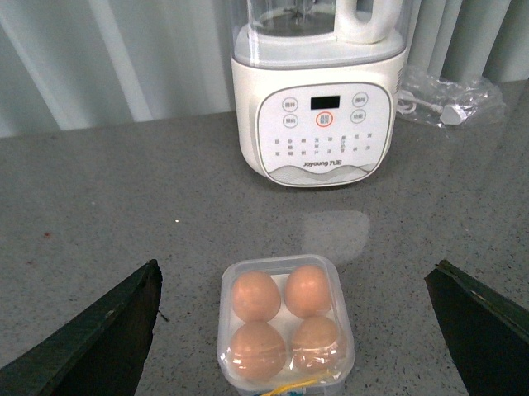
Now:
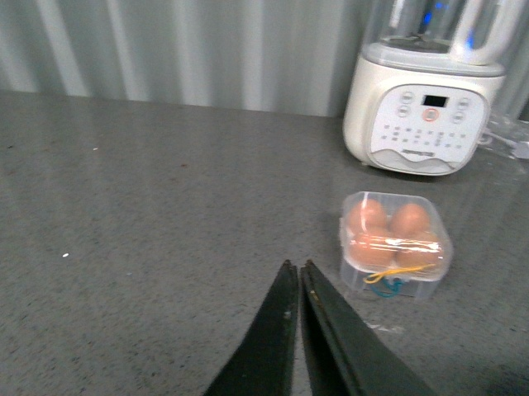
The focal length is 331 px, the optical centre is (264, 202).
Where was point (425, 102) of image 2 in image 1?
[313, 106]
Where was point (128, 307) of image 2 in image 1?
out of view
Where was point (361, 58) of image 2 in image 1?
[232, 58]
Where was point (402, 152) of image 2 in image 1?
[304, 165]
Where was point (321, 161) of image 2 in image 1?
[219, 185]
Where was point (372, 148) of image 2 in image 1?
[267, 168]
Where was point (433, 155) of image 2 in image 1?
[341, 162]
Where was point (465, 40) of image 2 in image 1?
[351, 11]
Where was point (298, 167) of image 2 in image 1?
[191, 203]
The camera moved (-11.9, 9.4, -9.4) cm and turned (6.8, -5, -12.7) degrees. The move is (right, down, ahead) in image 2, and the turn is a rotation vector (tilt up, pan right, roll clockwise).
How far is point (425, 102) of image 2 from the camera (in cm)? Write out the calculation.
Same point in image 1: (313, 106)
Lens distortion: small
Without the rotation = (313, 106) rotated by (-6.8, 5, 12.7) degrees = (357, 162)
Parallax in x = 357 - 425 = -68 px
Pixels from centre = 357 - 264 = 93 px
Depth = (focal length * move right - pixels from centre * move ahead) / parallax = (331 * (-11.9) - 93 * (-9.4)) / (-68) = (-3938.9 - (-874.2)) / (-68) = -3064.7 / (-68) = 45.1 cm
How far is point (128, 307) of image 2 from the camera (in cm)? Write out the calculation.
Same point in image 1: out of view, so can't triangulate
Depth ≈ 30.0 cm
